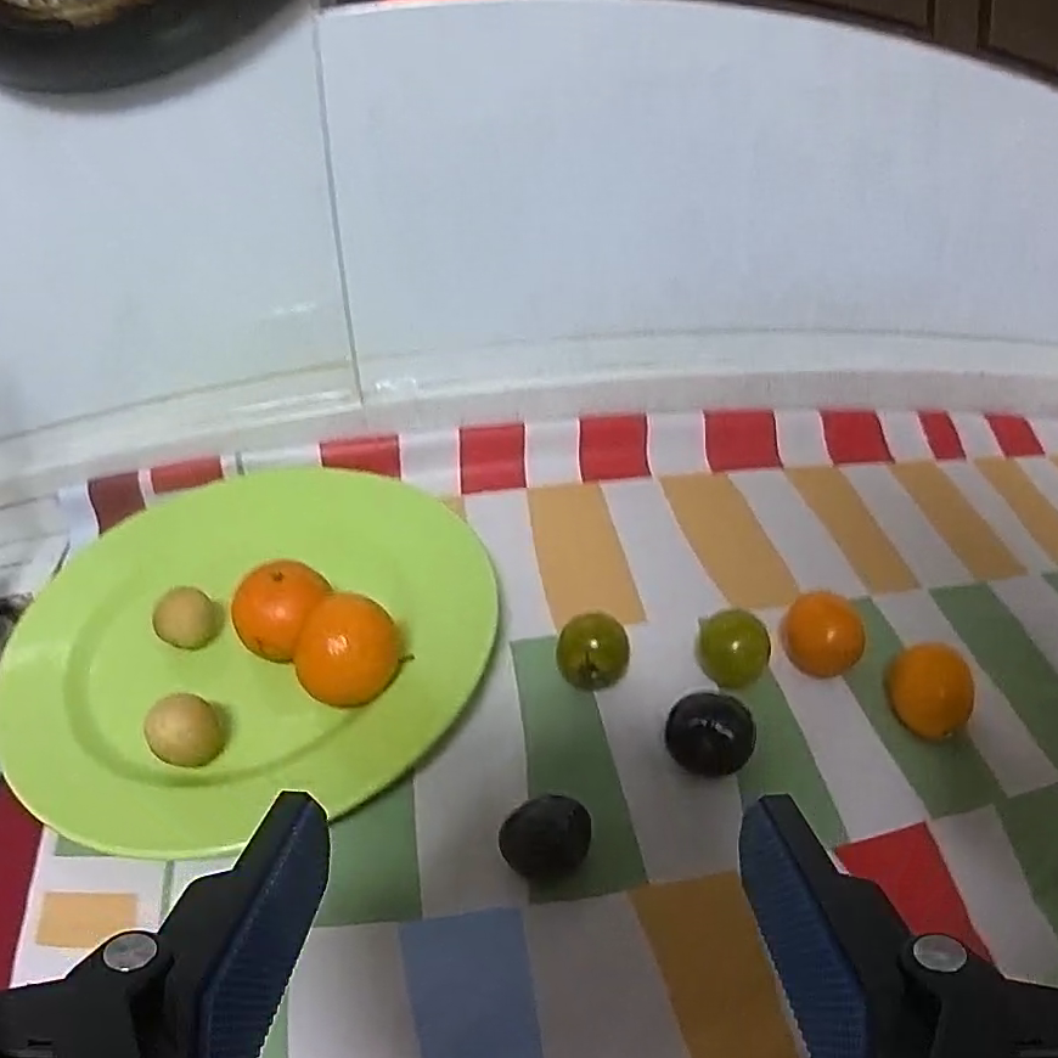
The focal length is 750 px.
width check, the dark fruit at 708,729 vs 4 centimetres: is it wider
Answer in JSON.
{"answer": false}

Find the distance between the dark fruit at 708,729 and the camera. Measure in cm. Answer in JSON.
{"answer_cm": 23.2}

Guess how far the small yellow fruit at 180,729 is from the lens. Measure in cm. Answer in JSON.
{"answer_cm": 23.1}

